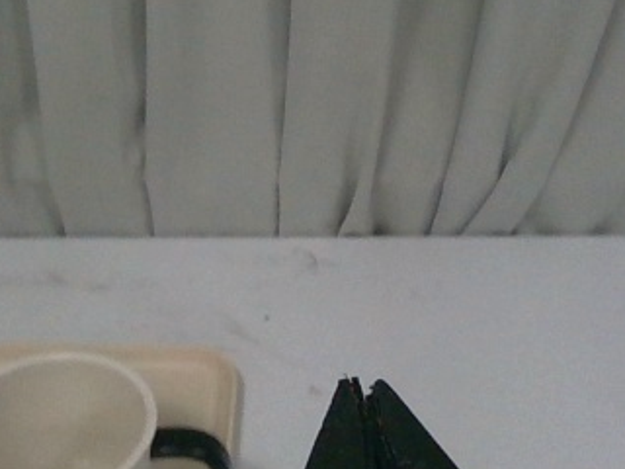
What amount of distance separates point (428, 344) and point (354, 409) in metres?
0.441

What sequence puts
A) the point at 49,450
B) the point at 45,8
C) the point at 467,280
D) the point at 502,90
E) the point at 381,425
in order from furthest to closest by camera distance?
1. the point at 467,280
2. the point at 502,90
3. the point at 45,8
4. the point at 49,450
5. the point at 381,425

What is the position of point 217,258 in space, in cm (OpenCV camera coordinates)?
(-7.5, 1.9, 60.8)

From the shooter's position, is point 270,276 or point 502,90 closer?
point 502,90

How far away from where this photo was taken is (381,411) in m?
0.092

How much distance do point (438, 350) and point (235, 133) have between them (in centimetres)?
20.8

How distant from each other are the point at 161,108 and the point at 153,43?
0.052 meters

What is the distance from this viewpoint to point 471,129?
561 mm

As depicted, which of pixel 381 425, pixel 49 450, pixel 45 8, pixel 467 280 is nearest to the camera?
pixel 381 425

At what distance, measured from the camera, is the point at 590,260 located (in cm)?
61.5

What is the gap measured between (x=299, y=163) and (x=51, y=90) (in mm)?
185

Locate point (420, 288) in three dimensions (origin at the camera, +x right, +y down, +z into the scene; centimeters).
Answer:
(7.9, 3.9, 58.0)

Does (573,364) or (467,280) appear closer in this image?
(573,364)

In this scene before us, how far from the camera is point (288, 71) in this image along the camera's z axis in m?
0.528

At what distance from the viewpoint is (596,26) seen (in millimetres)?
518

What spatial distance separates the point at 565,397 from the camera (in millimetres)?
488

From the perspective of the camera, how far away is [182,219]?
0.618 meters

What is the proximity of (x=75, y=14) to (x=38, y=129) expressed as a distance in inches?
4.04

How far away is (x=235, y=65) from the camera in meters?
0.526

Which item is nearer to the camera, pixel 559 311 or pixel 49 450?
pixel 49 450

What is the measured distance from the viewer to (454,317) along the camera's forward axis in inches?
21.63

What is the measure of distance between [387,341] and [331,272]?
86 millimetres

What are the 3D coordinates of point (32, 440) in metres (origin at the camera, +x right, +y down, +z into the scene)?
(-0.139, 0.102, 0.380)
